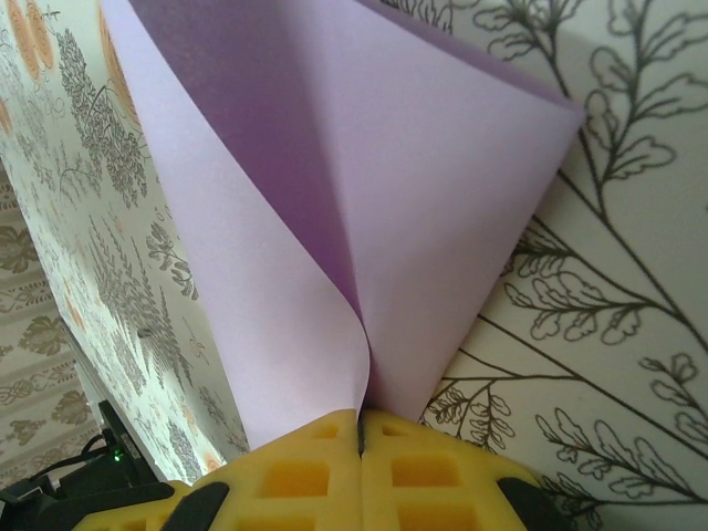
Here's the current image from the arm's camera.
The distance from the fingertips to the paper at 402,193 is 5.6 cm.
